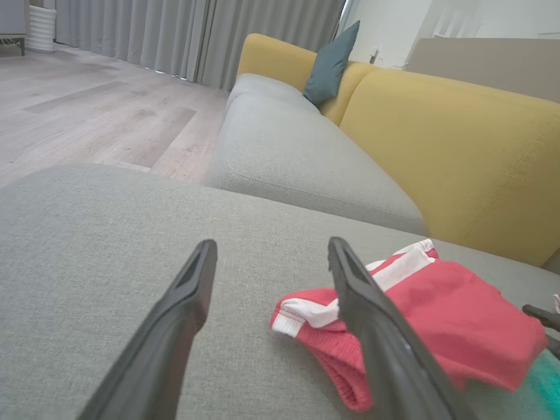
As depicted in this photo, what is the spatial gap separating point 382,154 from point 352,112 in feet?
1.627

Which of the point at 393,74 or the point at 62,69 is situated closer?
the point at 393,74

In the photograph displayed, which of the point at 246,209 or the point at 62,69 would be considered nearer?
the point at 246,209

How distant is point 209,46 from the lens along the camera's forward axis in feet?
10.703

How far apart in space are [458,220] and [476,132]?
0.729 feet

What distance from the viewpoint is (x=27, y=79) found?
1.733 metres

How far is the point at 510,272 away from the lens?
1.602 feet

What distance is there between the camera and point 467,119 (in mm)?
757

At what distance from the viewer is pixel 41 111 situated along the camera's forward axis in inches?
54.15

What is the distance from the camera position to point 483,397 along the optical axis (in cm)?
23.5

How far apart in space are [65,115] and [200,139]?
700 mm

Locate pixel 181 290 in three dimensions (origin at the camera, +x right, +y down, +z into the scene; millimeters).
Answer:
(-28, 22, 78)

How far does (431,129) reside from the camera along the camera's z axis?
0.873m

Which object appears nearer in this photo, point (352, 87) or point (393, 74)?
point (393, 74)

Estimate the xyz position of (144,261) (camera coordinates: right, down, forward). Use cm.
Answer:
(-12.5, 4.8, 25.8)

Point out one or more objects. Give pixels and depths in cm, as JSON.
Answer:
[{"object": "teal pillow", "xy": [329, 64], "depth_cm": 178.2}, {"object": "pale wooden floor", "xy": [14, 104], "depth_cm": 134.9}, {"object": "yellow backrest", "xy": [481, 157], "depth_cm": 67.7}]

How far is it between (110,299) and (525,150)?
781mm

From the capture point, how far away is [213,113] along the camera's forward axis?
2.360 meters
